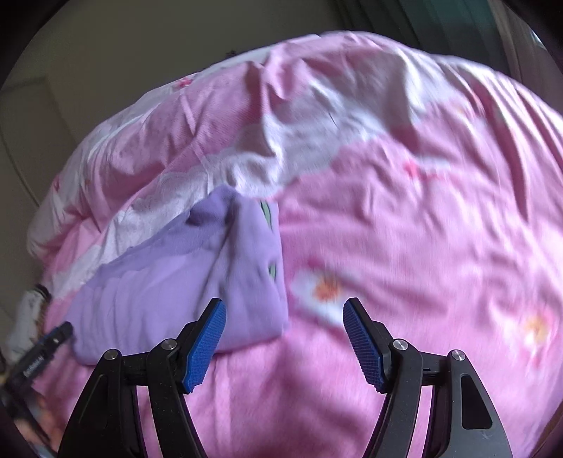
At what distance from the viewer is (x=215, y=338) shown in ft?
0.317

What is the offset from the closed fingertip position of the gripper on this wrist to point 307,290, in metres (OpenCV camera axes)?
(0.016, 0.003, 0.041)

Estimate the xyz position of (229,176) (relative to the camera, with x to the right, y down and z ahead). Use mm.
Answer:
(-78, -89, 286)

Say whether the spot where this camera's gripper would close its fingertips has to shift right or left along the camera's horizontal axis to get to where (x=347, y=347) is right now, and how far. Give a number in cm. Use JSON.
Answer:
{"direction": "right", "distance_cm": 4.3}

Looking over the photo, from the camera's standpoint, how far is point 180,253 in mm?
225

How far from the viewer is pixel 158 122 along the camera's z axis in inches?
12.64

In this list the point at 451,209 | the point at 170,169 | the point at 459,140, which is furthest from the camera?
the point at 170,169

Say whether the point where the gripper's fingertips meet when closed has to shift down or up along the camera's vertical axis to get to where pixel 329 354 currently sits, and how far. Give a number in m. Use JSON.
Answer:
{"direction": "down", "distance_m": 0.044}

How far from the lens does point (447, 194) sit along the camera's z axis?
0.167 meters

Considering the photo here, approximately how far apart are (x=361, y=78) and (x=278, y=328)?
324mm

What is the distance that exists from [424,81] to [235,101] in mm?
288

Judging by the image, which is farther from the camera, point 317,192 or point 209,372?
point 317,192

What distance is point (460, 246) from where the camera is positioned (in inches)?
5.58

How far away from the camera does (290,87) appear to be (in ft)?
0.821

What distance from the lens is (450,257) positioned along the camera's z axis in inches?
5.54

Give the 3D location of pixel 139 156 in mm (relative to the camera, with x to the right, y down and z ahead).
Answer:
(-292, -168, 335)

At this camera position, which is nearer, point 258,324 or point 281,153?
point 258,324

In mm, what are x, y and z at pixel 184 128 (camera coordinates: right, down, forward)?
(-172, -190, 303)

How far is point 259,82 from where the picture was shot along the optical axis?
0.847 ft

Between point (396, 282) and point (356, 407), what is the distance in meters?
0.095

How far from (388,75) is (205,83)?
1.061 feet

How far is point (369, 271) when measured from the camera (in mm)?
159

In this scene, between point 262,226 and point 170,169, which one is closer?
point 262,226

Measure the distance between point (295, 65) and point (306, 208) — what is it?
235mm

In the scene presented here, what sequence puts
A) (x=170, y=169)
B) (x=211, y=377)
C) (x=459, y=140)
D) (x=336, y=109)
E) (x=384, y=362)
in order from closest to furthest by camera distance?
(x=384, y=362) → (x=211, y=377) → (x=459, y=140) → (x=336, y=109) → (x=170, y=169)

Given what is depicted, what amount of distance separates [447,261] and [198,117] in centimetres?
38.2

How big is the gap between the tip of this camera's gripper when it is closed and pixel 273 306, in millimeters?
26
